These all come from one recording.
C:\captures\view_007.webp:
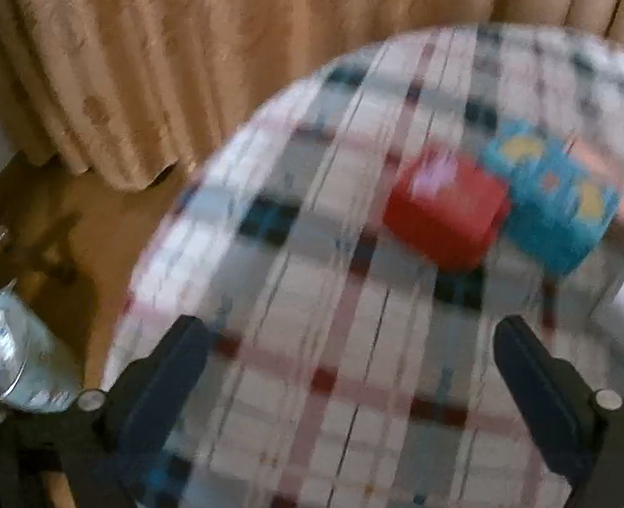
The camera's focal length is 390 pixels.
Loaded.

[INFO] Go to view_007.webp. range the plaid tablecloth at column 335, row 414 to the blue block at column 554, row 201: 11.6 cm
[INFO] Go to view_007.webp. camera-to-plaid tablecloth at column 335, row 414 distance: 12.0 cm
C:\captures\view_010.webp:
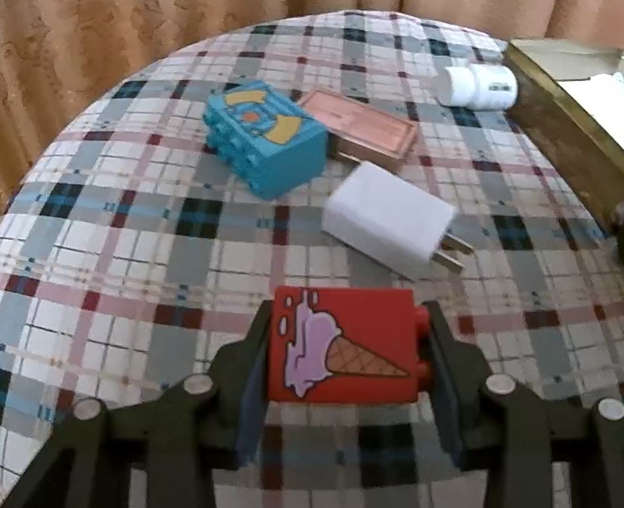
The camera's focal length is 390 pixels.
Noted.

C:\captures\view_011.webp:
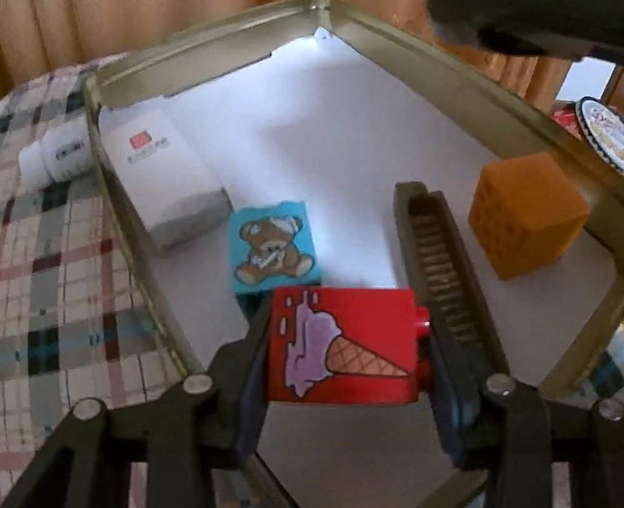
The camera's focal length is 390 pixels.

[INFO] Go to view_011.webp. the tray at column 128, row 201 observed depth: 16.7 cm
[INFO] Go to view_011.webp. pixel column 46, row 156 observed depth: 19.1 cm
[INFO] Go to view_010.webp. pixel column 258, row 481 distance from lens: 11.7 cm
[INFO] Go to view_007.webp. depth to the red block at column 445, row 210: 12.9 cm
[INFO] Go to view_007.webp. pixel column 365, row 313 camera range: 13.9 cm
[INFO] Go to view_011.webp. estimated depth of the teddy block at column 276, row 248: 14.1 cm
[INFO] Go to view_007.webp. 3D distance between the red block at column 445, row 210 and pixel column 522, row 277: 5.2 cm
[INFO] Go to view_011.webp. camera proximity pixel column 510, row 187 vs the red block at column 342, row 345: The red block at column 342, row 345
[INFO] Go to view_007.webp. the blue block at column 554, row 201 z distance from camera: 12.9 cm
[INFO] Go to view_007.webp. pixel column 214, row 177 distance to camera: 16.9 cm
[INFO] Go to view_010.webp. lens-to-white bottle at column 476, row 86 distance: 23.4 cm
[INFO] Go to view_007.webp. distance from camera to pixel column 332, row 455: 11.3 cm
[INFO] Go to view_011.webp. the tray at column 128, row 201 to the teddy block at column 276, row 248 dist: 8.2 cm
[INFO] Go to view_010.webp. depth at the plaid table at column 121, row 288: 15.6 cm
